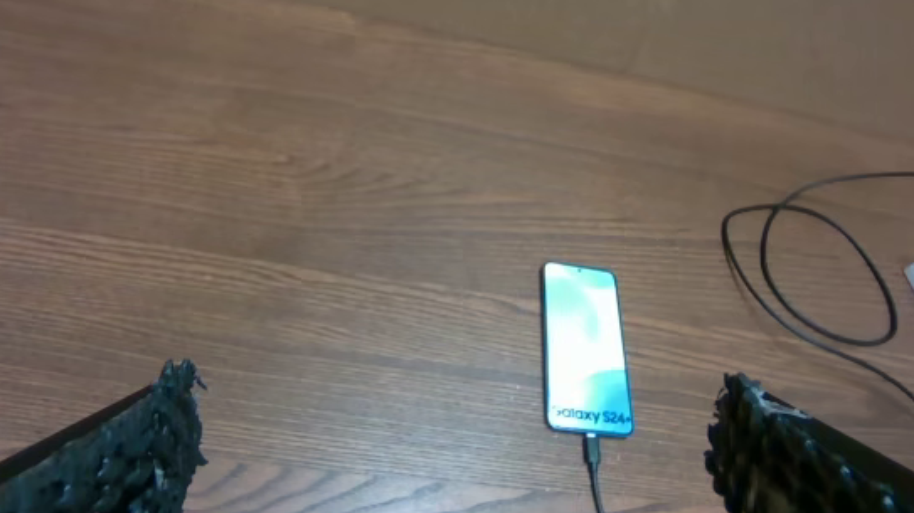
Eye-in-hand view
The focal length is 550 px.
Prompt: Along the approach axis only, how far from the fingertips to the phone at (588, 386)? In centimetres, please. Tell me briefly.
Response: 28.5 cm in the pointing direction.

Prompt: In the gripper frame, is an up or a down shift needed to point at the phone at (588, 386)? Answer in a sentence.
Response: Move the gripper down.

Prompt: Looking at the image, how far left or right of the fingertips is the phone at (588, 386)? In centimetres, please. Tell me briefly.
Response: Something like 10.6 cm right.

